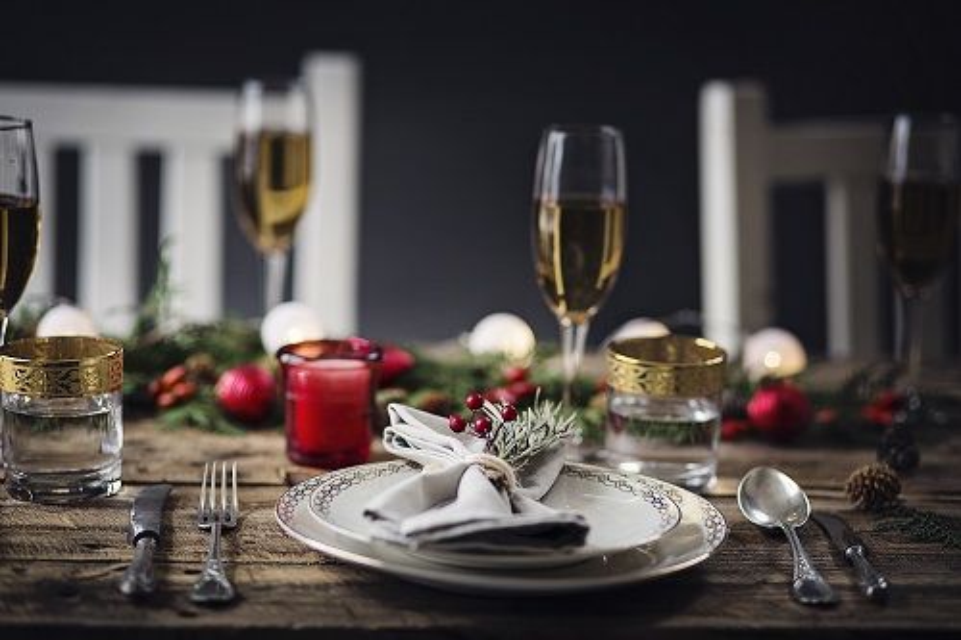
[request] Which is farther out, the gold-patterned tealight holder at <665, 408> or the folded white napkin?
[reply] The gold-patterned tealight holder
[request] Who is nearer to the camera, the stemmed wine glass at <579, 227> or the silver fork at <216, 521>?
[reply] The silver fork
[request] Compared to 0.6 ft, is the gold-patterned tealight holder at <665, 408> wider? (Y/N)
[reply] N
[request] Quick one: is the silver fork at <216, 521> under 0.03 ft wide? (Y/N)
[reply] N
[request] Exceeds 0.1 ft in width: the stemmed wine glass at <579, 227>? (Y/N)
[reply] Y
